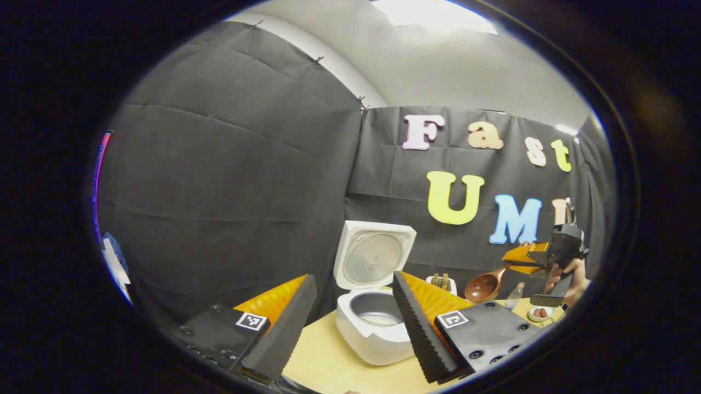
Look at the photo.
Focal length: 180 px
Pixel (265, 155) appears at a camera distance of 0.704 metres.
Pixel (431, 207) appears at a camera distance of 0.940 metres.
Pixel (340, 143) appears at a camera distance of 1.155 metres.
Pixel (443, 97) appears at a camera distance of 2.034 metres.
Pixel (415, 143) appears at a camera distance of 1.088 metres.
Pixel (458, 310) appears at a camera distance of 0.066 metres.
